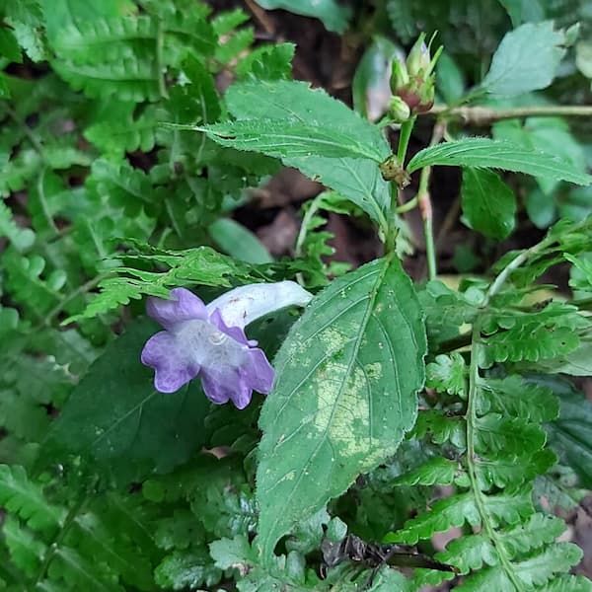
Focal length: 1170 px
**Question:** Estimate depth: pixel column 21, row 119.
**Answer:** 14.4 inches

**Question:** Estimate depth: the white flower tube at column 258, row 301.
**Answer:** 10.2 inches

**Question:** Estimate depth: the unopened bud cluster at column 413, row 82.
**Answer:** 10.4 inches

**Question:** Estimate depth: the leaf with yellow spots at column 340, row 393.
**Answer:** 9.5 inches

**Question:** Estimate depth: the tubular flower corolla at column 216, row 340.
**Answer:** 10.2 inches

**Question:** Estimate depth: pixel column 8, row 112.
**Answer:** 14.5 inches

